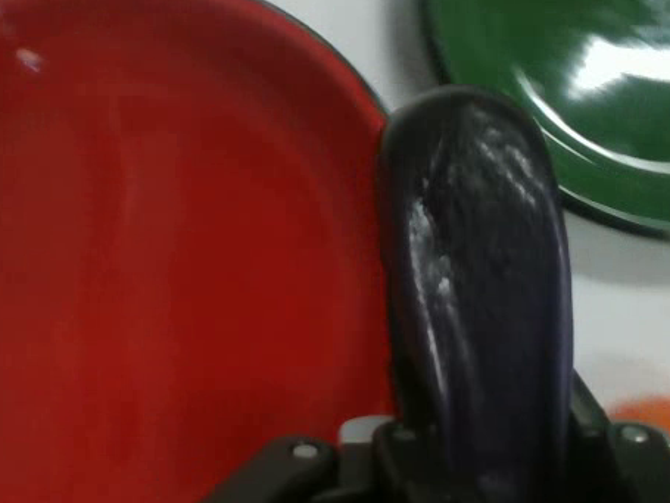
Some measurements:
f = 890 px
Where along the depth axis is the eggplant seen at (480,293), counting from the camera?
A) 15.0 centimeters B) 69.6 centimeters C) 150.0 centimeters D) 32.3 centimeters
A

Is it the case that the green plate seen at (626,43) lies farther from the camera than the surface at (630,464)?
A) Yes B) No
A

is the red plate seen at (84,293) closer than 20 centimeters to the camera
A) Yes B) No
B

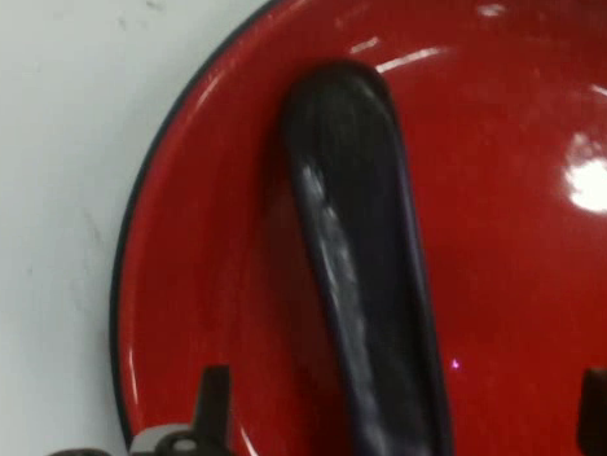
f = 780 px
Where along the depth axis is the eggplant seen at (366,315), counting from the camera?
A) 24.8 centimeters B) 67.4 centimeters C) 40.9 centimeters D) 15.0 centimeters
A

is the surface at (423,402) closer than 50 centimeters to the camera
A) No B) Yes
B

